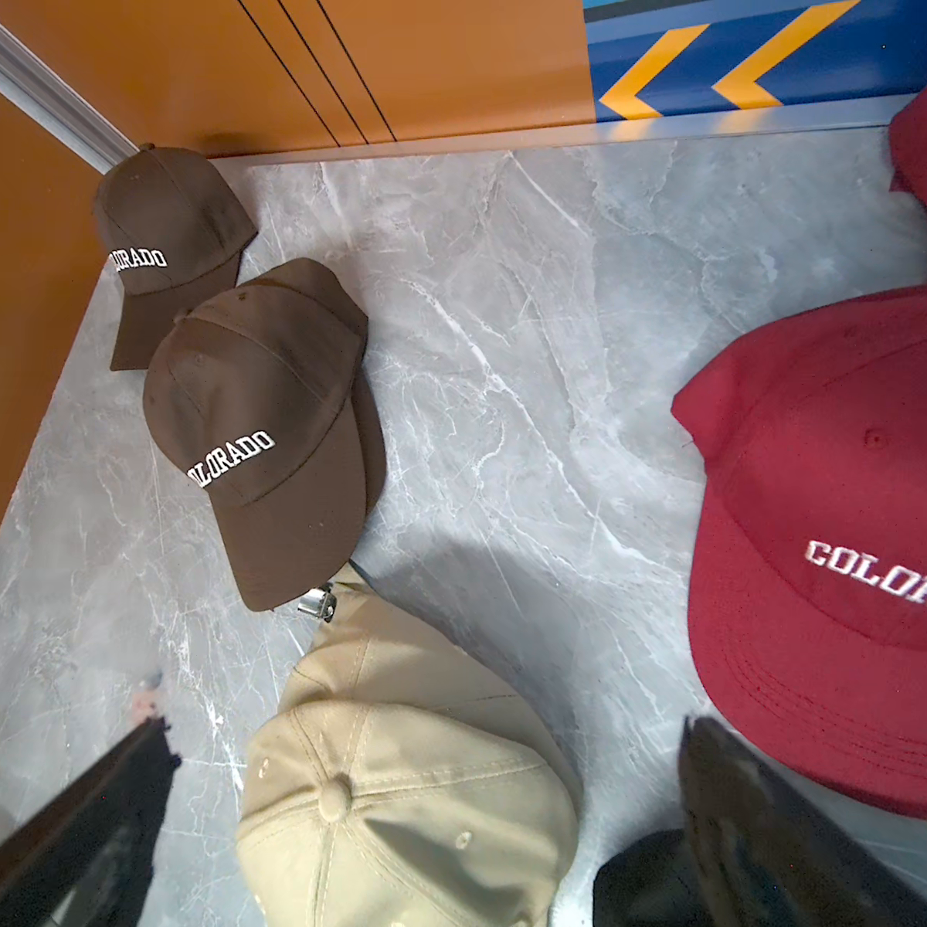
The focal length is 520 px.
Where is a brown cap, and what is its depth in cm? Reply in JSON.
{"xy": [258, 400], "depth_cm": 37.7}
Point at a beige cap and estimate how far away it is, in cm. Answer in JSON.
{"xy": [407, 809], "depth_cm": 23.6}
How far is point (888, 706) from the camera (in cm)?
24.8
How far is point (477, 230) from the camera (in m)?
0.45
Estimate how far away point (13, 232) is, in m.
0.61
